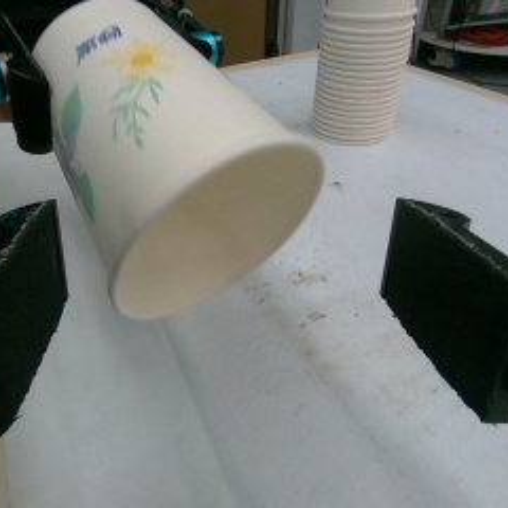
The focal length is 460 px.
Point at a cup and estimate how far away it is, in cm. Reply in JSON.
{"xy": [161, 106], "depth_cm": 11.2}
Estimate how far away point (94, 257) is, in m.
0.298
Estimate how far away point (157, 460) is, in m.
0.186
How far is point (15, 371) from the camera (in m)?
0.083
